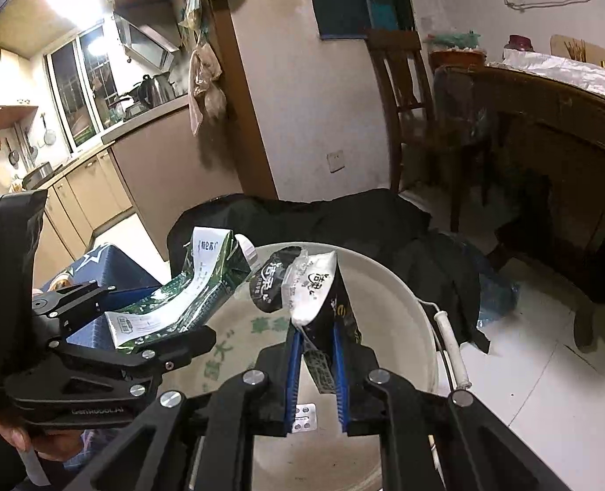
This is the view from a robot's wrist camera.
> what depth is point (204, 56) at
~75.2 cm
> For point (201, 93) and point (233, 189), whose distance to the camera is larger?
Point (233, 189)
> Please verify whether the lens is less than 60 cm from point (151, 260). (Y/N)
N
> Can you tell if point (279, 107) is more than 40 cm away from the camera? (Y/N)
Y
